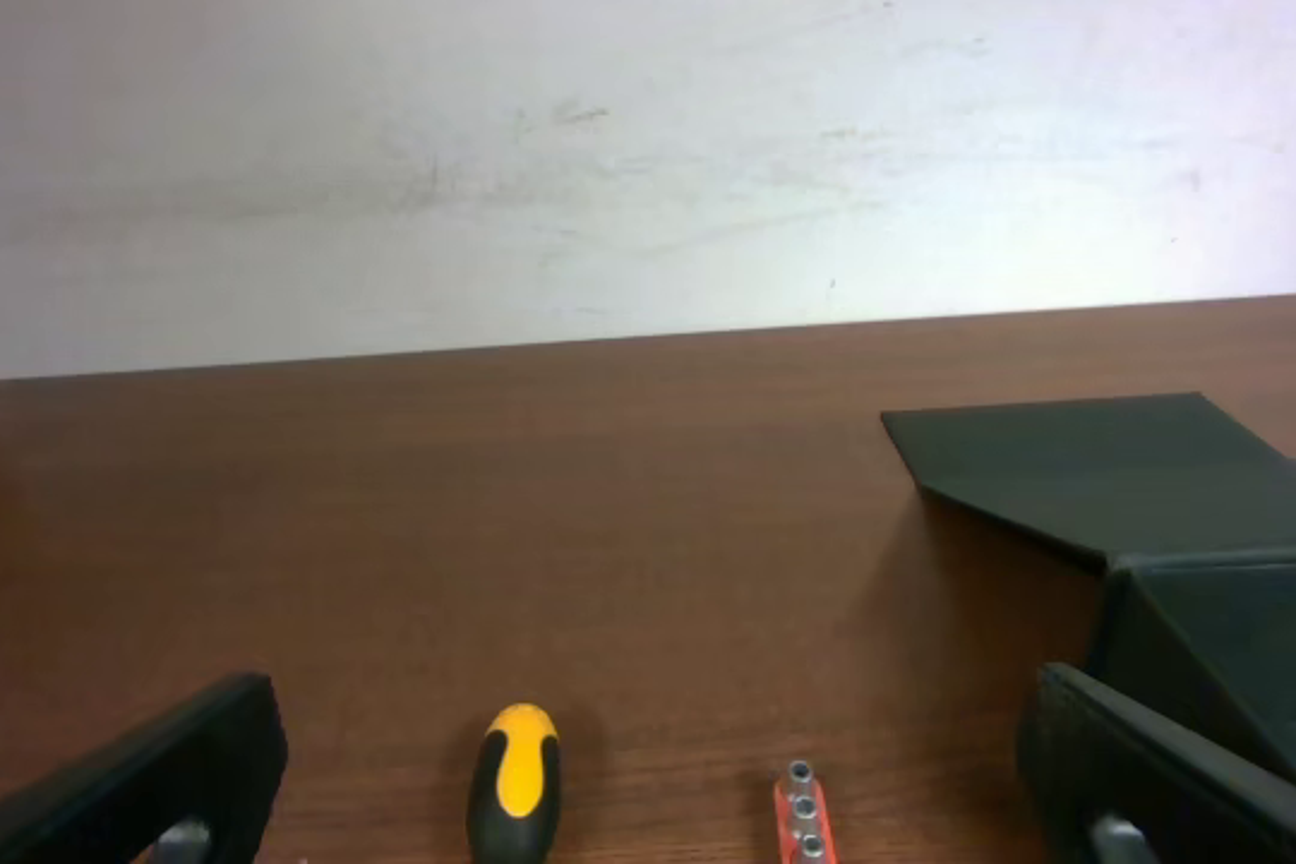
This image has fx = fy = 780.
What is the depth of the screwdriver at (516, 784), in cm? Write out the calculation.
Real span ≈ 2.7 cm
Opposite edges: (474, 781), (558, 788)
Span in pixels = √((558 - 474)² + (788 - 781)²) = 84 px
Depth = focal length × real span / span in pixels = 780 × 2.7 / 84 = 25.1 cm
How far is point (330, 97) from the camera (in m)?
0.52
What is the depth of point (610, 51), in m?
0.52
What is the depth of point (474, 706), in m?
0.31
